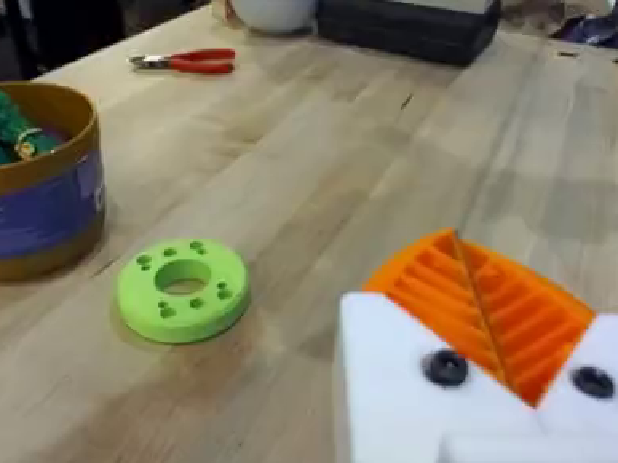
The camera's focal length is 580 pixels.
which one closer to camera, pixel (253, 300) or pixel (187, 197)?
pixel (253, 300)
Distance of pixel (10, 305) from camera < 80 centimetres? Reply YES or NO.
YES
From where this photo was taken, how far away is pixel (104, 61)? Roughly is fine.
76 centimetres
Compute the depth difference, pixel (572, 128) minus pixel (27, 339). Roughly is fine.
27 centimetres
Is it more than 90 centimetres from the camera to pixel (209, 154)? Reply YES or NO.
NO
